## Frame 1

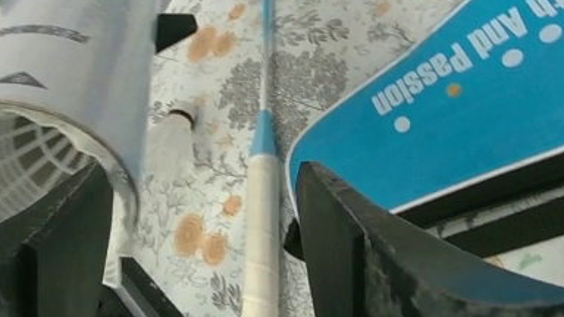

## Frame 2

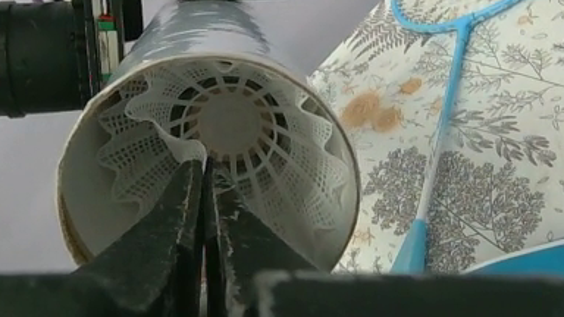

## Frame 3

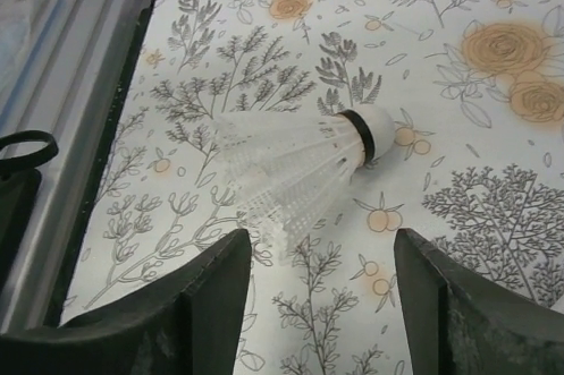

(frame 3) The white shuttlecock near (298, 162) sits 34 mm from the gripper's fingertips.
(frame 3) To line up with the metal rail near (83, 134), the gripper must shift left.
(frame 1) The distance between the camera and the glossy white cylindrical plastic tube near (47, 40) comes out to 161 mm.
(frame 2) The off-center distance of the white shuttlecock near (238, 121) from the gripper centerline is 10 mm right.
